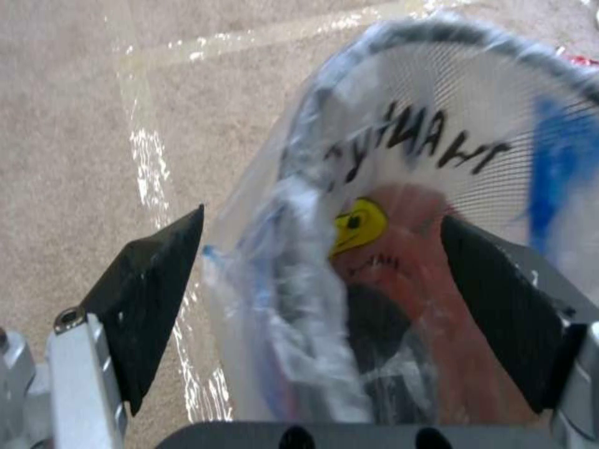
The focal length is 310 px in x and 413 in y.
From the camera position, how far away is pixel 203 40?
0.538 meters

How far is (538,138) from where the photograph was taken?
7.92 inches

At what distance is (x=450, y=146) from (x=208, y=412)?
301 mm

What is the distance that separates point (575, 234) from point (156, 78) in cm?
53.6

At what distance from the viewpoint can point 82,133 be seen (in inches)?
16.96

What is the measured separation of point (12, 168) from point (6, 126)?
0.192 feet

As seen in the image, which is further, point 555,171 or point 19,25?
point 19,25

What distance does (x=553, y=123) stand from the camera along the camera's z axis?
0.636ft

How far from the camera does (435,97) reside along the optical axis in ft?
0.673

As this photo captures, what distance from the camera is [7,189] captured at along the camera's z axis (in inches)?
14.99

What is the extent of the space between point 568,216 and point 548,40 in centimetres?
72.0

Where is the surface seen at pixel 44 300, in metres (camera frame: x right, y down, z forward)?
(-0.286, 0.064, 0.338)

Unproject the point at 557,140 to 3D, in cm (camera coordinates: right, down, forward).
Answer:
(16.6, -4.1, 19.6)

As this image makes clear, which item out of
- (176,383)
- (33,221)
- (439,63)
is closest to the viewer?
(439,63)

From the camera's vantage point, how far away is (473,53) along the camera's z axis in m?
0.190

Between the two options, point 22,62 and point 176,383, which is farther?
point 22,62

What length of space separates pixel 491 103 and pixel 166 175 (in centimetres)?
38.6

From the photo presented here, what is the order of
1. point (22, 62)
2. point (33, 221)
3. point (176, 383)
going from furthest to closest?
point (22, 62) > point (33, 221) > point (176, 383)

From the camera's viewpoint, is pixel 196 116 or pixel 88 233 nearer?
pixel 88 233

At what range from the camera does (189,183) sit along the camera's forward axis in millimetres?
428

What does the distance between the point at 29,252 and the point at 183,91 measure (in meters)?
0.262

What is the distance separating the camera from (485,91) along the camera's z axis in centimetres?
19.9

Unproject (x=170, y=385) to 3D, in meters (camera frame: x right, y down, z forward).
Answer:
(-0.141, 0.130, 0.329)
